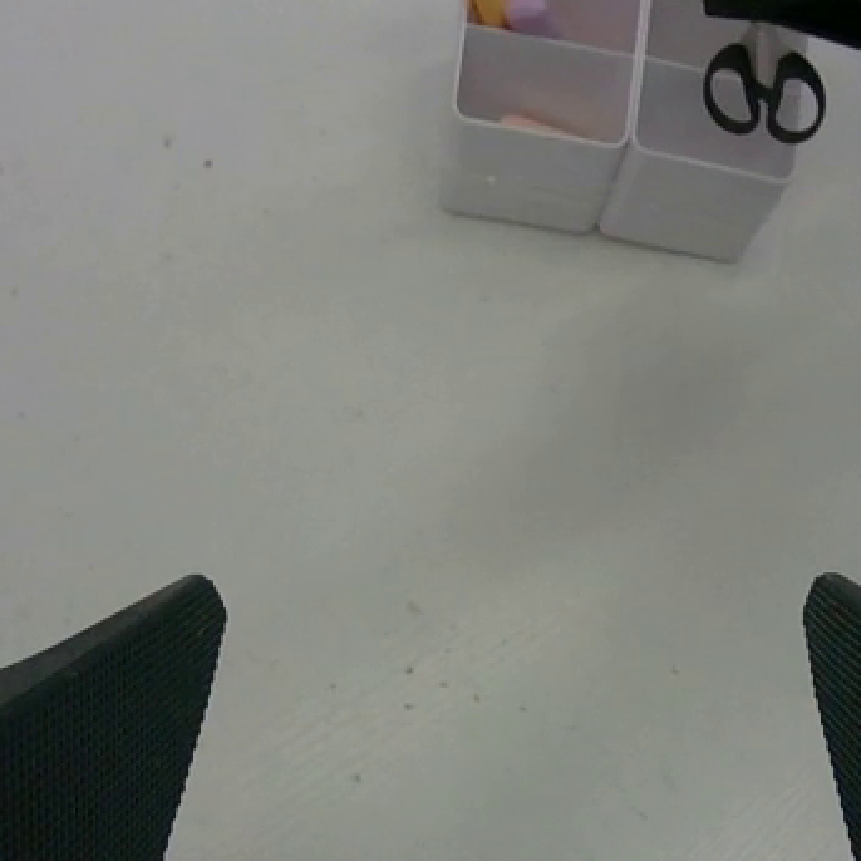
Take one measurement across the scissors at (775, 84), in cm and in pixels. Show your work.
Actual size ~ 5.2 cm
Edge pixels: (728, 132), (803, 57)
Size in pixels = sqrt((803 - 728)**2 + (132 - 57)**2) = 106 px
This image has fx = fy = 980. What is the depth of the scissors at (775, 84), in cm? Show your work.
Depth = focal length * actual size / size in pixels = 980 * 5.2 / 106 = 48.1 cm
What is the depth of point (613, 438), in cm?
51.1
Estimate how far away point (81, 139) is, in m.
0.534
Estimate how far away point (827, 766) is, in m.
0.447
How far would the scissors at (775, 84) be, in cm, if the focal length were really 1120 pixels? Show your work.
Depth = focal length * actual size / size in pixels = 1120 * 5.2 / 106 = 54.9 cm
